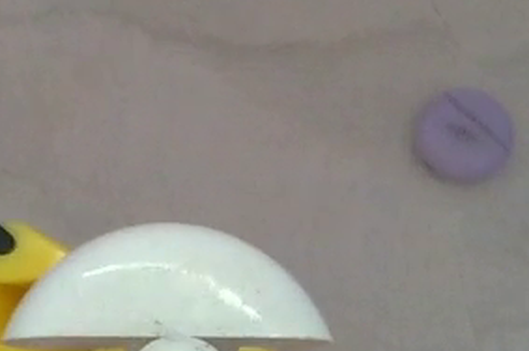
For someone facing the lens head-on, which arm, right or left, could reach the purple round disc without crossing their body?
a) right b) left
b) left
If a printed copy of the photo were rotated by 180 degrees twice, where would the purple round disc be, left or right?
a) right b) left
a) right
